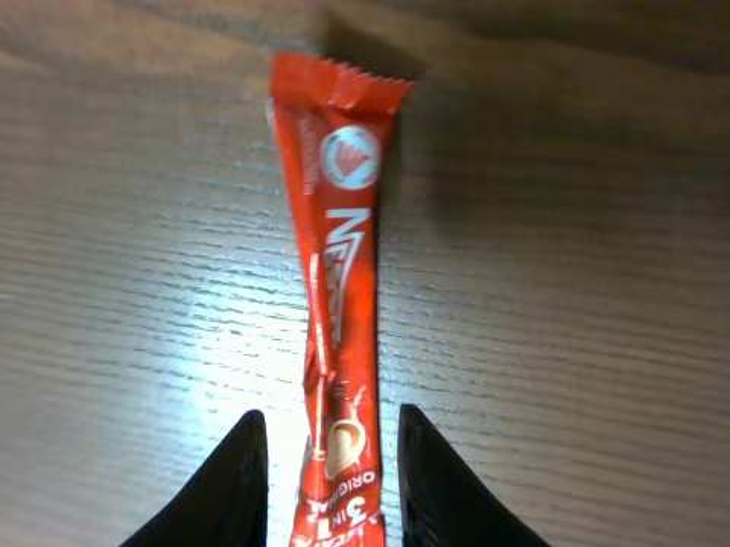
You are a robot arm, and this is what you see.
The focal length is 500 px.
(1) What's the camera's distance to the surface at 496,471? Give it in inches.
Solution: 6.1 inches
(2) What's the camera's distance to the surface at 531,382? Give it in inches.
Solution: 5.7 inches
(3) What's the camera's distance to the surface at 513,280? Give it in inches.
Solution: 5.5 inches
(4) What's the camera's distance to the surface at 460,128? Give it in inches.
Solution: 5.1 inches
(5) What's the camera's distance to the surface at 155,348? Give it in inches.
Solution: 6.0 inches
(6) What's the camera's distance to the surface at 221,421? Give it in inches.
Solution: 6.2 inches
